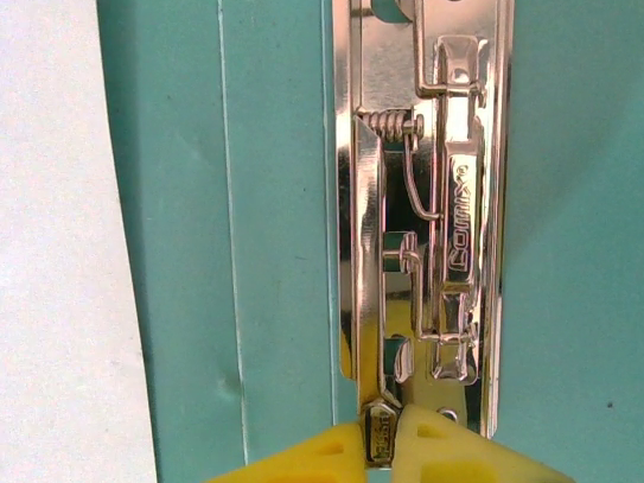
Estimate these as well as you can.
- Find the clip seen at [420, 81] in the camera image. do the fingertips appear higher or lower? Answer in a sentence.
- The fingertips are lower in the camera image.
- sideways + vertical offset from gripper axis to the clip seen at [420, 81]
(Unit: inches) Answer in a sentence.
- Centering the claw on the clip means moving it 0.3 inches to the right and 2.6 inches up.
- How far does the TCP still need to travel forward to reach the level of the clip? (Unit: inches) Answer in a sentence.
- The gripper's remaining advance to be level with the clip is 0.7 inches.
